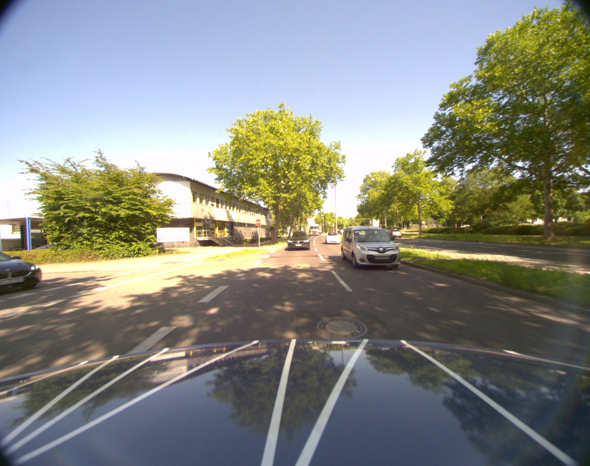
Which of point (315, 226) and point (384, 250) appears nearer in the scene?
point (384, 250)

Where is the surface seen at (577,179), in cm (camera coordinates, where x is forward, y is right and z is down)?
(2336, 3080, -582)

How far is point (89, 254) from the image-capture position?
15.9m

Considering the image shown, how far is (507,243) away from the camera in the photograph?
16926 mm

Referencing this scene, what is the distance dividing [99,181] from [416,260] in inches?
883

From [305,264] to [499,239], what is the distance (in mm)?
19908

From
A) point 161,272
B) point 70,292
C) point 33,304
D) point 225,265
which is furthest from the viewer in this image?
point 225,265

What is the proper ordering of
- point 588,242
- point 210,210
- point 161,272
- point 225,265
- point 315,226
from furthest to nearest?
1. point 315,226
2. point 210,210
3. point 588,242
4. point 225,265
5. point 161,272

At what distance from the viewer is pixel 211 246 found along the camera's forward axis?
30.6 metres

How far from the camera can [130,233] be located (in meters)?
17.1

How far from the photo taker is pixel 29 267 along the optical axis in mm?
6983

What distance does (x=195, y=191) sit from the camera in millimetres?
27877

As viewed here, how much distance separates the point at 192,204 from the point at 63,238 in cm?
1263

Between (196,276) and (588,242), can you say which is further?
(588,242)

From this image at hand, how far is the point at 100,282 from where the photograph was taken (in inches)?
319

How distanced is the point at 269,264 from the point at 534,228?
32426 millimetres

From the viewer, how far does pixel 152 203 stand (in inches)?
815

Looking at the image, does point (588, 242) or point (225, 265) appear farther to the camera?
point (588, 242)

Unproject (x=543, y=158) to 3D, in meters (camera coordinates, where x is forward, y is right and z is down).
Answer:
(17.45, 20.31, -6.11)

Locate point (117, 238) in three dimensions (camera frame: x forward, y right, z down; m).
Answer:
(16.76, -14.04, 0.44)

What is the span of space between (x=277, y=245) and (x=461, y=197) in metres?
34.2

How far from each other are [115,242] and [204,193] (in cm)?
1481

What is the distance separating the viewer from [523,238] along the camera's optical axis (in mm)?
18752
